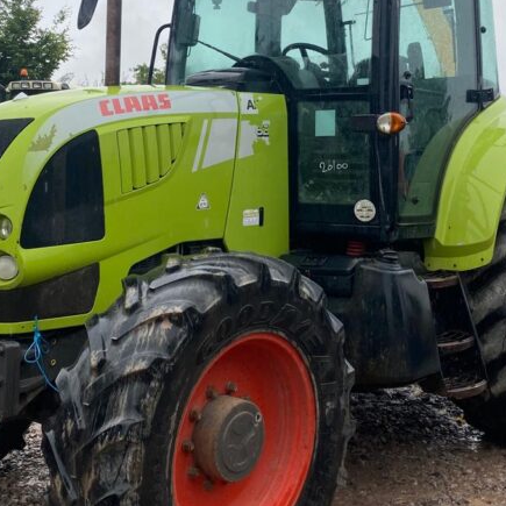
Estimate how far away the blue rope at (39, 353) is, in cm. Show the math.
Endpoints: (35, 319), (55, 391)
True span ≈ 25.6 cm
Span in pixels = √((55 - 35)² + (391 - 319)²) = 75 px
Focal length ≈ 910 px
Depth = focal length × true span / span in pixels = 910 × 25.6 / 75 = 310.6 cm
